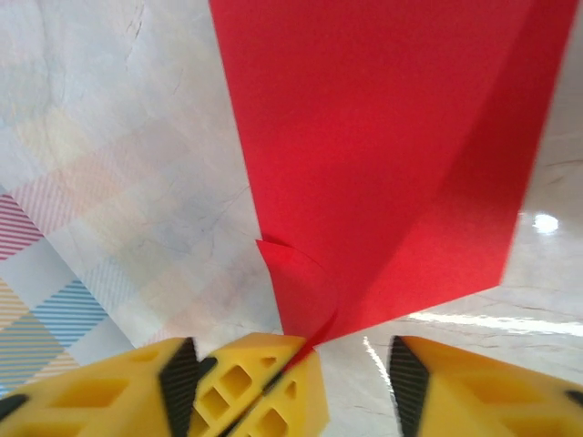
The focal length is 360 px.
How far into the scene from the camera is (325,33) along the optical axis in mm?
102

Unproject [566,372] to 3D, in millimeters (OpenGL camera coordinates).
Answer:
(93, -51, -119)

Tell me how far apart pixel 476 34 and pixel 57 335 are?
69.2cm

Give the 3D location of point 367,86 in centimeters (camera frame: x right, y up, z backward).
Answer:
(2.3, 3.9, -10.4)

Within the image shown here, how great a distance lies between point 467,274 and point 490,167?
4.1 cm

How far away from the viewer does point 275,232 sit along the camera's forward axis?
0.170m

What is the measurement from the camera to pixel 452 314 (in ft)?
0.442

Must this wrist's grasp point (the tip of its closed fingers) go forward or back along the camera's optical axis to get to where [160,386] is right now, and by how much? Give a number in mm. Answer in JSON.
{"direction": "back", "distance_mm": 20}

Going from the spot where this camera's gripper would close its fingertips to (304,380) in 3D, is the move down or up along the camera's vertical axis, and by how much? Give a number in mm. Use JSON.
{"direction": "down", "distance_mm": 28}

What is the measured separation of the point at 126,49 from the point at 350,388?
0.221m

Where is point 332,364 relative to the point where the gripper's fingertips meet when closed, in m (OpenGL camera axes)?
(0.026, -0.052, -0.122)

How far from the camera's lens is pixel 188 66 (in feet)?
0.474

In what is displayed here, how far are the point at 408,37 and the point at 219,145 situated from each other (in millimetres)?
94

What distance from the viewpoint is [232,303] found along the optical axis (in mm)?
254

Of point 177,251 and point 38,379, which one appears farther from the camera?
point 38,379

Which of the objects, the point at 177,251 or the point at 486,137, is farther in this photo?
the point at 177,251

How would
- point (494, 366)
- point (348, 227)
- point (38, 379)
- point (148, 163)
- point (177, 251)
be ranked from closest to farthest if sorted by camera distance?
point (494, 366) → point (348, 227) → point (148, 163) → point (177, 251) → point (38, 379)

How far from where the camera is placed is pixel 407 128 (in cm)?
10.4

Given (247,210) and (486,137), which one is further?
(247,210)

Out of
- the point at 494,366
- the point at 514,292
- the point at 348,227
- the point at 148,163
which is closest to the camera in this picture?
the point at 494,366

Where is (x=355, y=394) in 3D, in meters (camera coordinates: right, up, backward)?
(0.042, -0.108, -0.219)

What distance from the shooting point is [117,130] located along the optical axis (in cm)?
21.2

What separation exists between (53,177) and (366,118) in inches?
13.50

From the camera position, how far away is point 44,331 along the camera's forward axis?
56.9 centimetres

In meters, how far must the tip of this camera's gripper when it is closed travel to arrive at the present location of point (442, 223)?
0.063

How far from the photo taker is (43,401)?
0.061 m

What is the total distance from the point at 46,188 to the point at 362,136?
1.275 feet
